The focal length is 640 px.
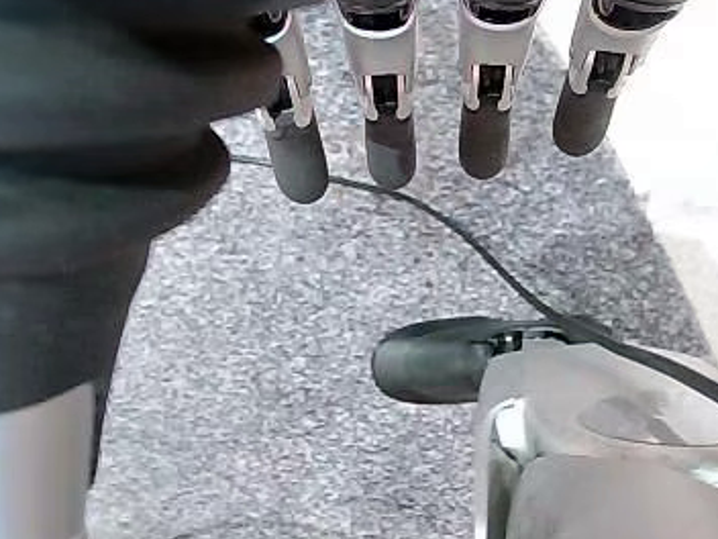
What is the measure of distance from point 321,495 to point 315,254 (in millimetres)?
217

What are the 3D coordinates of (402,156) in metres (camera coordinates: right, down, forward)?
(0.012, -0.029, 0.167)

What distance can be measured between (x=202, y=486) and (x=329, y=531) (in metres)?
0.124

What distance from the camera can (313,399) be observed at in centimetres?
57.8

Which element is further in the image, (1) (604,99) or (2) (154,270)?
(2) (154,270)

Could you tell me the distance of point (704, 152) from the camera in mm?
538

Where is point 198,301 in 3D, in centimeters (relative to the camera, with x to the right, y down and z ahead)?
(-14.2, 3.0, 59.7)

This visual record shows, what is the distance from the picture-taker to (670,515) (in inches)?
4.32

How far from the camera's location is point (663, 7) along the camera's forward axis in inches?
4.50

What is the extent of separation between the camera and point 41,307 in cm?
6.0

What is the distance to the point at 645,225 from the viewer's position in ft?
1.760

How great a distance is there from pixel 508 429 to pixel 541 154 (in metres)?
0.388

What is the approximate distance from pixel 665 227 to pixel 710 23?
0.580 feet

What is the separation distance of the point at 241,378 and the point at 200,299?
8.0cm

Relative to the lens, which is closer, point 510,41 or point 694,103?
point 510,41

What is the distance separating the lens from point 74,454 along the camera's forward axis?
70mm

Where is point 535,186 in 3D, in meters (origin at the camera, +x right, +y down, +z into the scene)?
(0.154, -0.071, 0.554)

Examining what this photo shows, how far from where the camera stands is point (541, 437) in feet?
0.670

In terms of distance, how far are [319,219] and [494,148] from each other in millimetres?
416

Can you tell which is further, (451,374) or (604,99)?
(451,374)

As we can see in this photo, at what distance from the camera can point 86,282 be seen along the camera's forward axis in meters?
0.064
